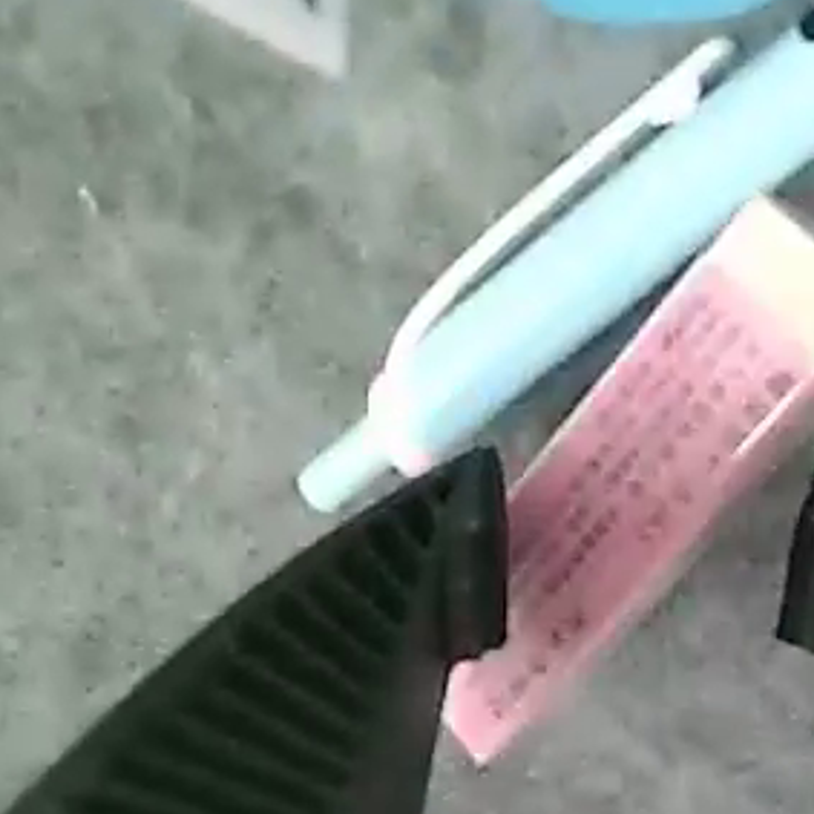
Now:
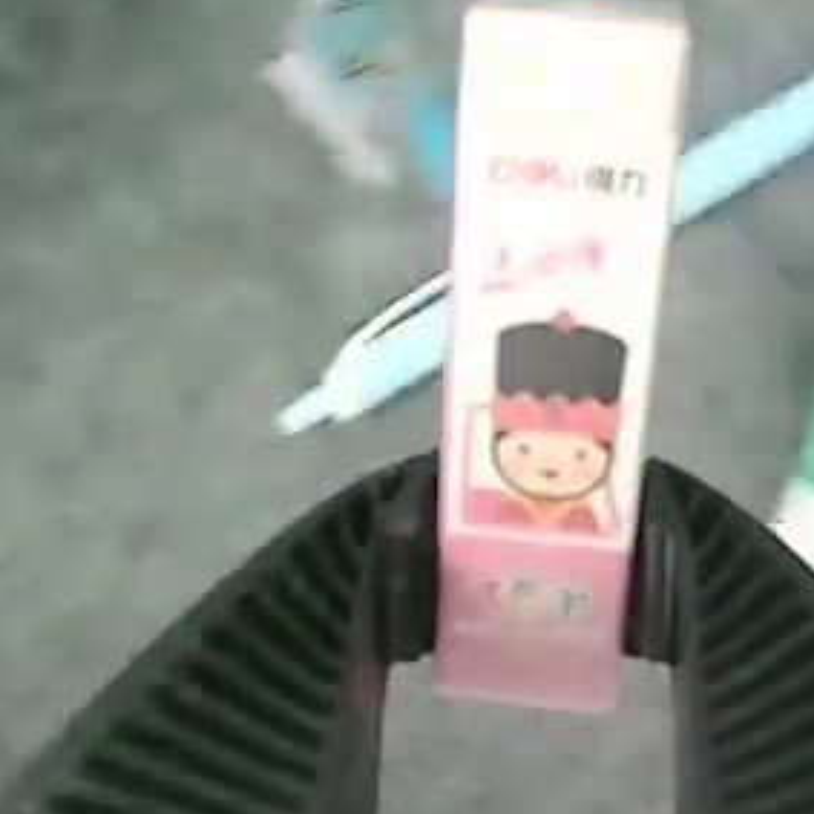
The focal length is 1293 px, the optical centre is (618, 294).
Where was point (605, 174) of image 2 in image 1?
moved
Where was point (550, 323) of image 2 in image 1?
moved
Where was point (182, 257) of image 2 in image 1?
[55, 184]
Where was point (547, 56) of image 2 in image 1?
moved
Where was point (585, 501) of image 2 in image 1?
moved
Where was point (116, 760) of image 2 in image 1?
on the gripper
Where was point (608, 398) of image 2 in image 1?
moved
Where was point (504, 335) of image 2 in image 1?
moved
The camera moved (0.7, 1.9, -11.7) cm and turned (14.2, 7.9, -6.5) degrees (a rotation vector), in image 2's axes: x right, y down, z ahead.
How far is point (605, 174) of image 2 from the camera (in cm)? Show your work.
Match in image 1: it moved, so can't triangulate
Depth ≈ 10.6 cm
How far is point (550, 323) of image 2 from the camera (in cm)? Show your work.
Match in image 1: it moved, so can't triangulate
Depth ≈ 11.1 cm
